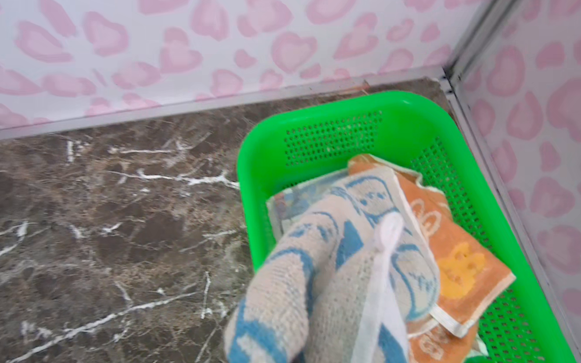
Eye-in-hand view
depth from camera for the green basket near (331,109)
Measure in centimeters. Leave out the unit. -> 37.6
How far is the spot at pixel (484,243) from where the picture was taken? Measure in centimeters. Leave out the unit. -> 33.3
Does the spot at pixel (183,288) sit beyond the 20 centimeters mark from the camera? -> yes
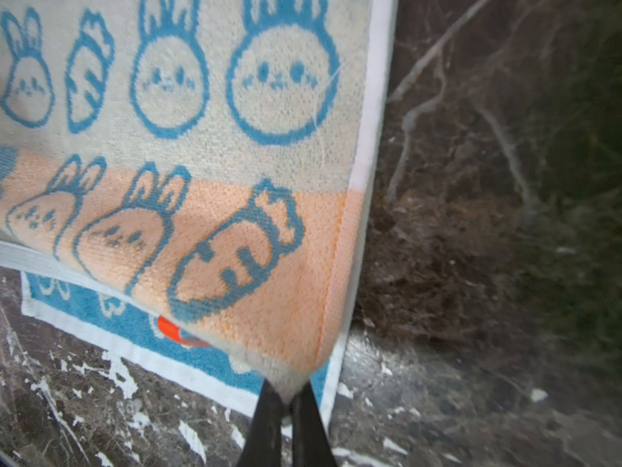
depth from camera for the spot at pixel (195,189)
Measure in centimeters. Leave out the unit. -> 11.9
How far is the spot at pixel (446,60) from where the picture was taken? Measure in centimeters. Leave out the unit. -> 9.6
Does the spot at pixel (526,85) sit beyond the 6 centimeters mark from the camera? -> yes
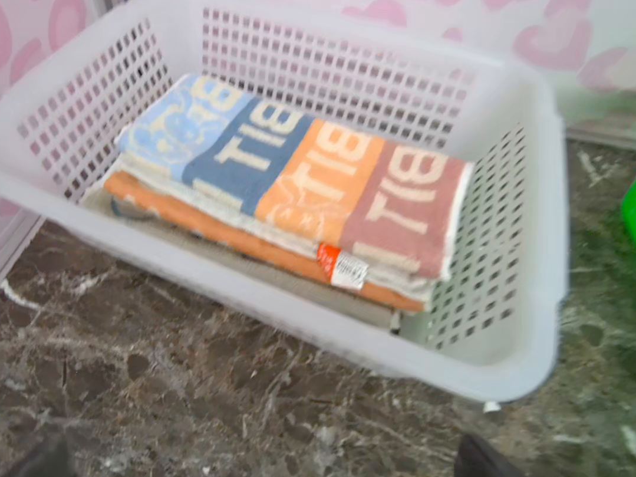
depth from camera for the white basket near (331,323)
Measure in centimeters. Leave out the unit. -> 18.4
How far is the spot at pixel (467,242) from where the picture was taken? Measure in centimeters. Leave out the unit. -> 30.0
Does the spot at pixel (216,474) sit beyond the 15 centimeters mark from the camera? -> yes
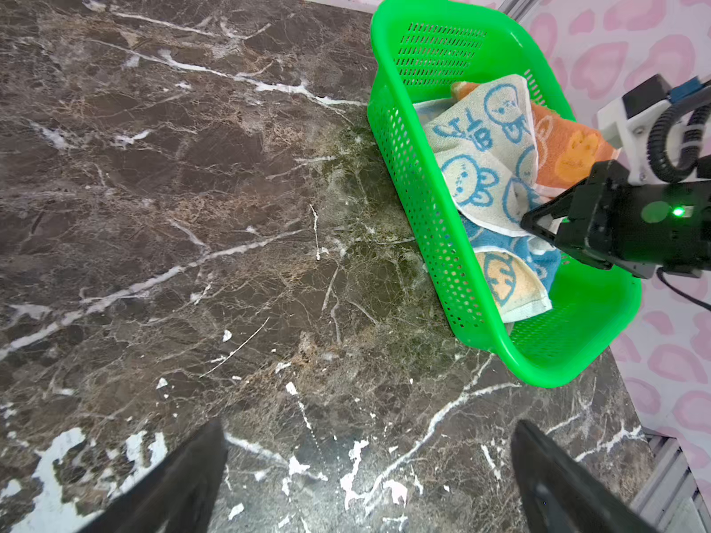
depth from camera for the blue towel near (499,240)
Measure in centimeters. Leave out the unit. -> 33.6
How far is the orange towel near (569,148) from where the picture was taken? Measure in centimeters. Leave out the unit. -> 35.0
Does the spot at pixel (553,328) sit beyond the 52 centimeters mark from the camera? -> no
